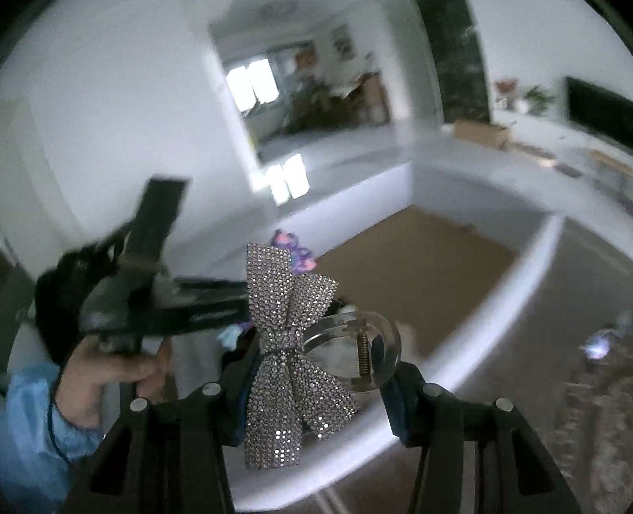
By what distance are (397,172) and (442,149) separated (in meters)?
2.07

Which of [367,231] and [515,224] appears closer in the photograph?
[515,224]

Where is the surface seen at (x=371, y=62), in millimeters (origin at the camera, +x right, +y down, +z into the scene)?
(737, -2711, 2704)

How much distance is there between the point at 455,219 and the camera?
1.480 feet

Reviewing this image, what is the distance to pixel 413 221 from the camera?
485 mm

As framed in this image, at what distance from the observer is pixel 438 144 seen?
2196 millimetres

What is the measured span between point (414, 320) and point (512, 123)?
10.029 feet

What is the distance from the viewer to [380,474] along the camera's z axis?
6.72 inches

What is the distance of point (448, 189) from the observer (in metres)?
0.44

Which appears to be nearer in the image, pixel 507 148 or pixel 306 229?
pixel 306 229

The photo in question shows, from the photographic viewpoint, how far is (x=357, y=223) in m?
0.48

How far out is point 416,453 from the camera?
17.8 centimetres

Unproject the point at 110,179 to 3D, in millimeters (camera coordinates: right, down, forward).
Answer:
(-1130, -452, 1017)

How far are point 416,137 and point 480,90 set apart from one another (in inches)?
45.66

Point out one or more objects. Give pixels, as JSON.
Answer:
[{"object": "rhinestone bow hair clip", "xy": [288, 343]}, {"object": "purple toy", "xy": [291, 243]}]

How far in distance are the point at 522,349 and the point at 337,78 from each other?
3.69 meters

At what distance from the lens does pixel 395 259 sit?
1.350 ft

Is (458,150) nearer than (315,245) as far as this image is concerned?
No
